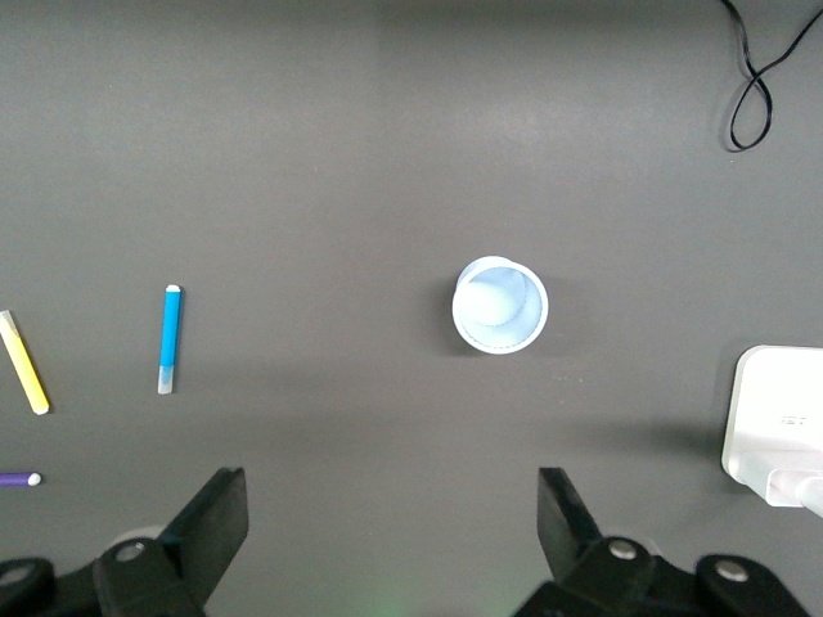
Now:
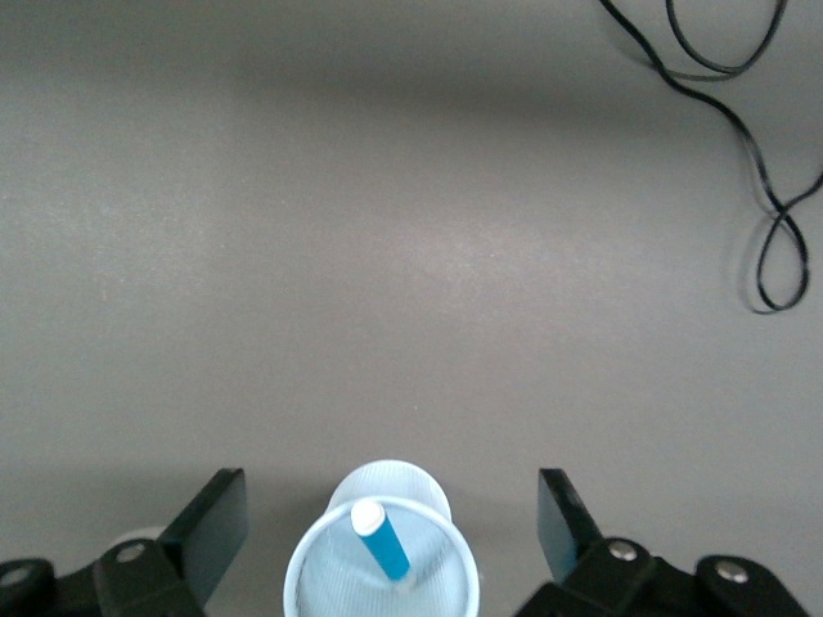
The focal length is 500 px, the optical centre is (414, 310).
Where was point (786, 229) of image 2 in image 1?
[758, 89]
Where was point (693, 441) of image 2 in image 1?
[678, 237]
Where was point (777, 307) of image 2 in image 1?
[744, 147]
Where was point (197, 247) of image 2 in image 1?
[367, 132]
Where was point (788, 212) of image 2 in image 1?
[760, 76]
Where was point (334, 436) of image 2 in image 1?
[457, 242]
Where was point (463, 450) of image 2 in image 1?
[533, 248]
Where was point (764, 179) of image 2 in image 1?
[746, 53]
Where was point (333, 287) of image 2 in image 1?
[452, 152]
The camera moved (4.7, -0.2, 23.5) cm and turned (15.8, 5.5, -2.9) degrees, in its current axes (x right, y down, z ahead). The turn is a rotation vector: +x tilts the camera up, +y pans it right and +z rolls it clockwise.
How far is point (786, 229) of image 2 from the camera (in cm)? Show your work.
Same point in image 1: (758, 89)
Lens distortion: small
Without the rotation = (758, 89) rotated by (-15.8, -5.5, 2.9) degrees = (677, 261)
Parallax in x = 677 − 786 = -109 px
Pixels from centre = 677 − 414 = 263 px
Depth = (focal length × move right − pixels from centre × move ahead) ÷ parallax = (500 × 4.7 − 263 × 23.5) ÷ (-109) = (2350 − 6180.5) ÷ (-109) = -3830.5 ÷ (-109) = 35.1 cm
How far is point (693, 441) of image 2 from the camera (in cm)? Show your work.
Same point in image 1: (678, 237)
Lens distortion: small
Without the rotation = (678, 237) rotated by (-15.8, -5.5, 2.9) degrees = (619, 388)
Parallax in x = 619 − 693 = -74 px
Pixels from centre = 619 − 414 = 205 px
Depth = (focal length × move right − pixels from centre × move ahead) ÷ parallax = (500 × 4.7 − 205 × 23.5) ÷ (-74) = (2350 − 4817.5) ÷ (-74) = -2467.5 ÷ (-74) = 33.3 cm
